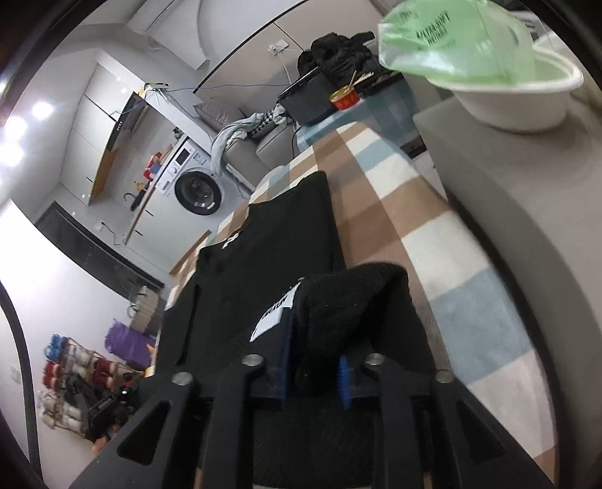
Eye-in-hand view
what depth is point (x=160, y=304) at 1.626 m
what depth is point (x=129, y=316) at 1.700 m
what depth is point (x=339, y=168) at 0.350 m
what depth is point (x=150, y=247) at 2.640 m
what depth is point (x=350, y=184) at 0.300 m
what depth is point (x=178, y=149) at 1.865 m
